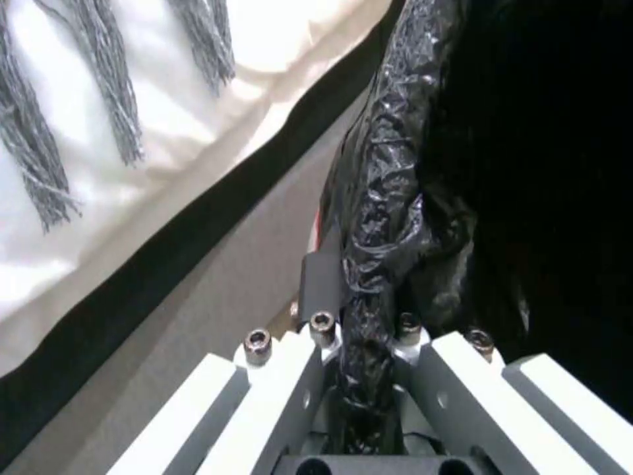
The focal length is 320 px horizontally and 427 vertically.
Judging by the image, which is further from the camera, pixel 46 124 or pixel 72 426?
pixel 72 426

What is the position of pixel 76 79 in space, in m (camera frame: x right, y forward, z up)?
(-0.135, 0.178, 0.067)

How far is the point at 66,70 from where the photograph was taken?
0.575 ft

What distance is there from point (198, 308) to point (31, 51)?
0.282 metres

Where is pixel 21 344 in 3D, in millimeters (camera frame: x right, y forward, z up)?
(-208, 223, -55)

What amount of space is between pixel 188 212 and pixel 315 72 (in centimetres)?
18.9

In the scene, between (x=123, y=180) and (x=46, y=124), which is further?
(x=123, y=180)

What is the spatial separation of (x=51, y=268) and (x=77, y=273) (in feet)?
0.105

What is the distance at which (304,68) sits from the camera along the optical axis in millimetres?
356

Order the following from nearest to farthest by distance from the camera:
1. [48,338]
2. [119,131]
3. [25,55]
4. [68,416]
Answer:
[25,55] < [119,131] < [48,338] < [68,416]

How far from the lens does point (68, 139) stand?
185 millimetres

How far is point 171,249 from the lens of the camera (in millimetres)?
324

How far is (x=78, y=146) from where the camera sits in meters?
0.189

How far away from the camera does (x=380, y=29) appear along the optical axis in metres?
0.531

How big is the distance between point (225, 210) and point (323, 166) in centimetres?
17.5

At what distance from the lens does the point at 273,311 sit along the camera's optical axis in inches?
20.59

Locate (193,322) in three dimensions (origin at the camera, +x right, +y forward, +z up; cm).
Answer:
(-16.2, 41.5, -8.0)

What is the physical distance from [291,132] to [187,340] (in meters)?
0.244

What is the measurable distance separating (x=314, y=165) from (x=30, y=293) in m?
0.346

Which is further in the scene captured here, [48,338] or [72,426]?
[72,426]

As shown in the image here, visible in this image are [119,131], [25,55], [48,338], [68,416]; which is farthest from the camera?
[68,416]

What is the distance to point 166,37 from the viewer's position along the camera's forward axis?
209mm

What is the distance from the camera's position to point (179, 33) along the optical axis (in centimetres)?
21.5
